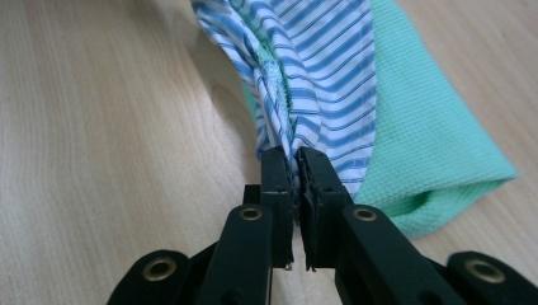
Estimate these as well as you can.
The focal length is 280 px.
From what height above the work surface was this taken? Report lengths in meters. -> 0.130
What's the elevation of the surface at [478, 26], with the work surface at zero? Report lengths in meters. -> 0.000
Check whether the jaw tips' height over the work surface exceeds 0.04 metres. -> no
